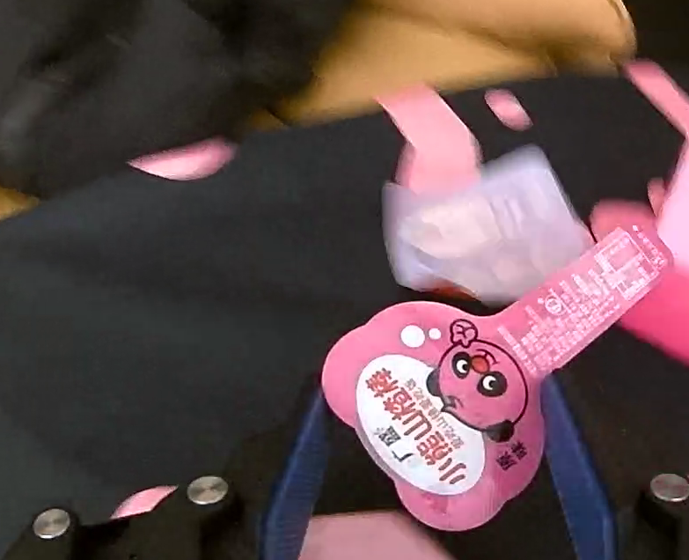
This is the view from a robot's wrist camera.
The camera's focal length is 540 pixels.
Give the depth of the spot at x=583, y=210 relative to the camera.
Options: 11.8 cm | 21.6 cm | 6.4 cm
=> 21.6 cm
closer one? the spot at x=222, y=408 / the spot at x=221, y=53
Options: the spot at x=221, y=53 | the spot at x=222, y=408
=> the spot at x=222, y=408
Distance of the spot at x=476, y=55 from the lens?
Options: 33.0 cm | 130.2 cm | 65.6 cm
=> 33.0 cm
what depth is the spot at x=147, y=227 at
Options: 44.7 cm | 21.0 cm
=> 21.0 cm
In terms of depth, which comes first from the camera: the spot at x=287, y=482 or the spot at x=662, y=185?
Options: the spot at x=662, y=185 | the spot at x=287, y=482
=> the spot at x=287, y=482
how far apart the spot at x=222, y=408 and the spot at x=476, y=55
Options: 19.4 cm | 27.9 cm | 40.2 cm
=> 27.9 cm
